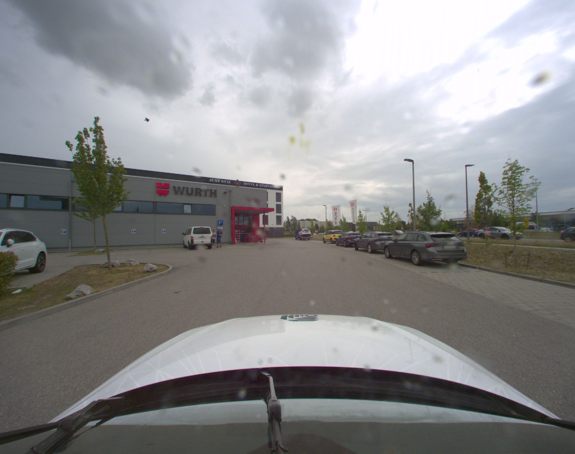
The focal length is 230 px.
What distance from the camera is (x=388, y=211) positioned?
25597 millimetres

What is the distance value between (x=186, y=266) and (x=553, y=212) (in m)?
99.8

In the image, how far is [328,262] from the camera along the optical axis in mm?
10988

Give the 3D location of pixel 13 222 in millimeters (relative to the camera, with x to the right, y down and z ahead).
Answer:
(-20948, -357, 18281)

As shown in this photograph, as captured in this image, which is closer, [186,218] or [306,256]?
[306,256]

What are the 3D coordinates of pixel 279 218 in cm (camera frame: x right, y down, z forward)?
(-216, -240, 6438)

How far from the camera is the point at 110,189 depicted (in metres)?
9.06

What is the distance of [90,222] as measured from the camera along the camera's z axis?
20540 mm

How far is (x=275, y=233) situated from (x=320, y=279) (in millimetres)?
56149

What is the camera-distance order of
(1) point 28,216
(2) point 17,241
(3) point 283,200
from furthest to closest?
(3) point 283,200 > (1) point 28,216 > (2) point 17,241

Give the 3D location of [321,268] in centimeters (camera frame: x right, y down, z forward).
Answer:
(137, 165, 911)

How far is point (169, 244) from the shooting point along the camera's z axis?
77.4 ft

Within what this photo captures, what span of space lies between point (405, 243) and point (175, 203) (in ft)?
72.5

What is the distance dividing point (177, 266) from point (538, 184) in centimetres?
1876

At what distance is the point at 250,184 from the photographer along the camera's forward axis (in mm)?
59632

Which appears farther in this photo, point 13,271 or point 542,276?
point 542,276

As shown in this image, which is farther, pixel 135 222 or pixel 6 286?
pixel 135 222

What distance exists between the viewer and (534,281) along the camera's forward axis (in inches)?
242

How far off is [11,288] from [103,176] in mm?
4430

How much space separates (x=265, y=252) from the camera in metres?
16.8

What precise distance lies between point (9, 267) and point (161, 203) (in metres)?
19.0

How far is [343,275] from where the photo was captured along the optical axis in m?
7.57

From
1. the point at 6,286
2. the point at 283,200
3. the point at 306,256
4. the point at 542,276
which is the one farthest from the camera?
the point at 283,200
